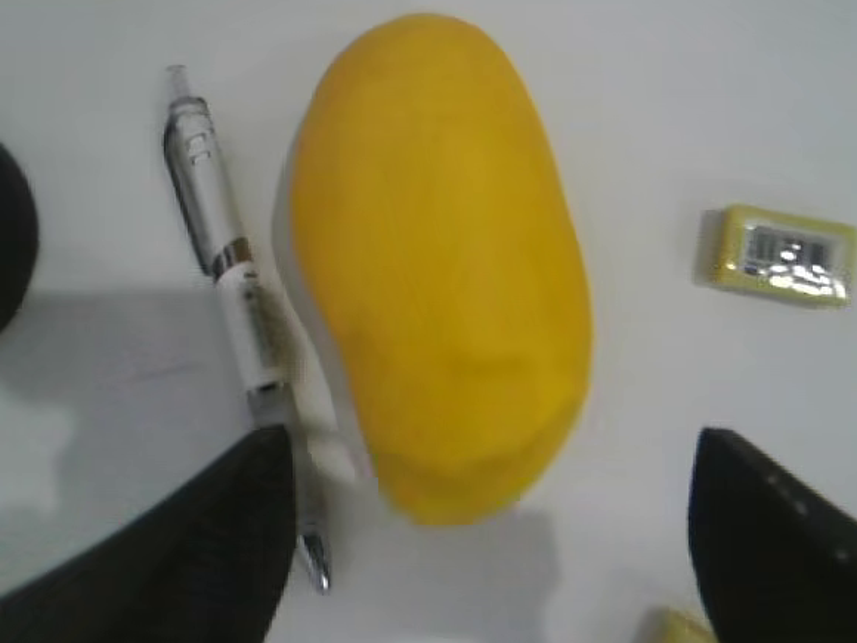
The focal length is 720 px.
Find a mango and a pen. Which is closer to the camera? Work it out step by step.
Mango: at (436, 252), depth: about 15.3 cm
Pen: at (243, 314), depth: about 19.2 cm
Depths: 15.3 < 19.2
Closer to the camera: mango
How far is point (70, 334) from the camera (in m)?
0.204
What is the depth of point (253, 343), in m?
0.191
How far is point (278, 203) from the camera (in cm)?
20.4
